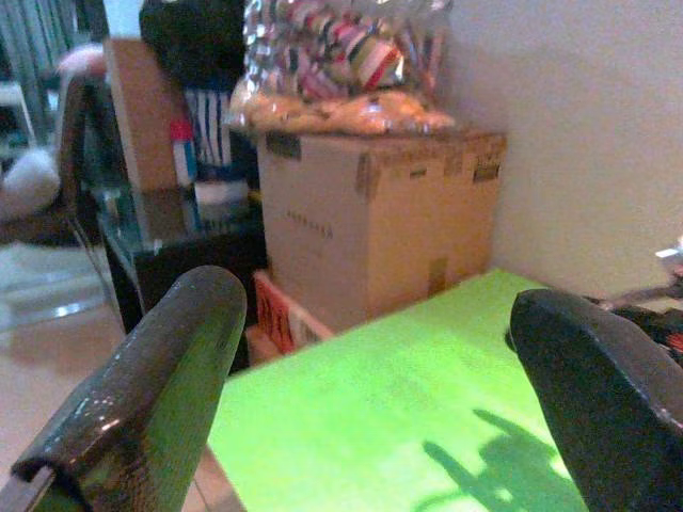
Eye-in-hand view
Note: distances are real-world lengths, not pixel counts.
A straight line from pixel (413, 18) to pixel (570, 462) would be 0.75 m long.
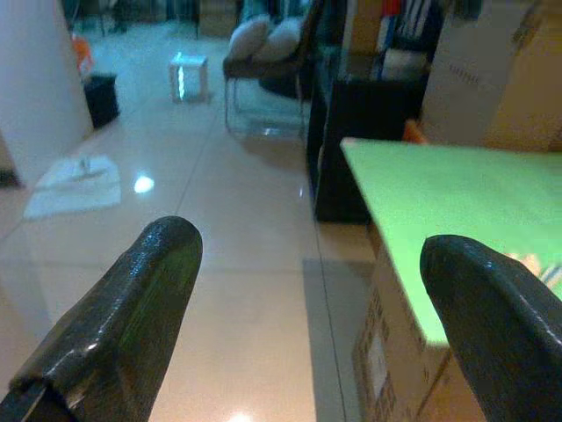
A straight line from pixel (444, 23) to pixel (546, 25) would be 0.33 m long.
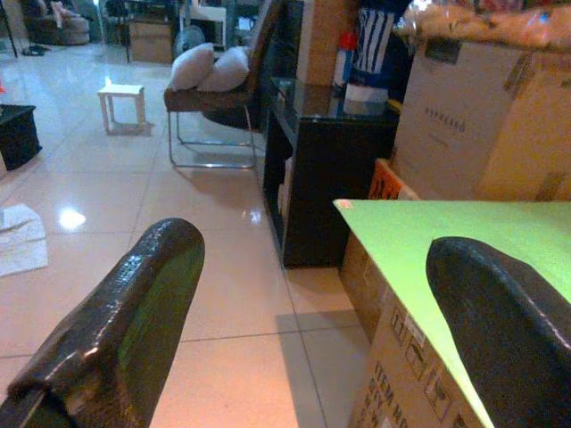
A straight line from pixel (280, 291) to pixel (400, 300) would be 0.79 m long.
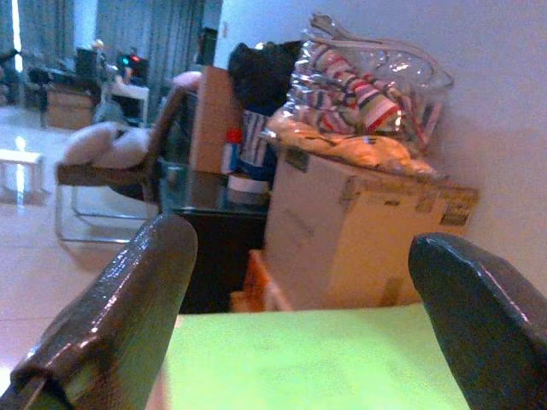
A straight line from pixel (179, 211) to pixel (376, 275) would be 0.53 m long.
